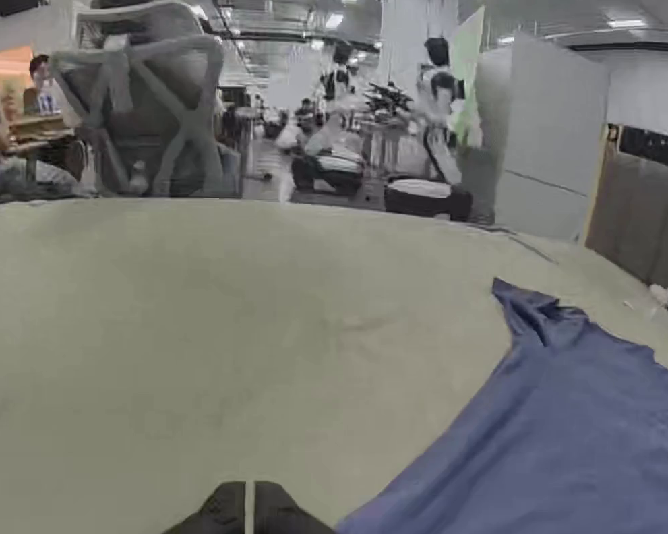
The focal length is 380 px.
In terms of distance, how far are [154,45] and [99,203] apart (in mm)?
436

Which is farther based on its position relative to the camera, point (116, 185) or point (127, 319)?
point (116, 185)

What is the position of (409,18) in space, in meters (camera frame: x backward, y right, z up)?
(-4.963, 1.272, 3.637)

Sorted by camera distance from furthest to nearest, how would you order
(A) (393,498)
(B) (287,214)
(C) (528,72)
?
(C) (528,72)
(B) (287,214)
(A) (393,498)

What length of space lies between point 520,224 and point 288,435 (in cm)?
341.5

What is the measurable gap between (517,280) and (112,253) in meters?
0.725

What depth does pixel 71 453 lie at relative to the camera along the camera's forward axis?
7.75 inches

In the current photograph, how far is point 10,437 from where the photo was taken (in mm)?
190

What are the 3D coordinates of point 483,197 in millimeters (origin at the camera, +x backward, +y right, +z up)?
(-3350, 1362, 646)

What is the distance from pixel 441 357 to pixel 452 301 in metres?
0.164

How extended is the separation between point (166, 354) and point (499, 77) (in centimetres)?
364.0

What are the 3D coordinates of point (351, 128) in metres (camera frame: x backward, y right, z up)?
(-3.914, 0.224, 1.445)

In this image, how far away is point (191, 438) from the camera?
0.240 metres

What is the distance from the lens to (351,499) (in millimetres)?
217

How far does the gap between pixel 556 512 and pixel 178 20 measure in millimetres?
1151

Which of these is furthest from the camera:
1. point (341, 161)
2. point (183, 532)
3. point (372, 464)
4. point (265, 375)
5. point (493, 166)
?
point (341, 161)

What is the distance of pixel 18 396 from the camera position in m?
0.228

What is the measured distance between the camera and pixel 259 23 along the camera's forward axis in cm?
623.1

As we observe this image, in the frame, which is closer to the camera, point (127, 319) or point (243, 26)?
point (127, 319)

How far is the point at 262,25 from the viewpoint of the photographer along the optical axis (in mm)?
6250

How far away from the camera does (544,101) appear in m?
2.803

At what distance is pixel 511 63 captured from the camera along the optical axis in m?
2.720

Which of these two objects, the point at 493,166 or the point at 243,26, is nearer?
the point at 493,166
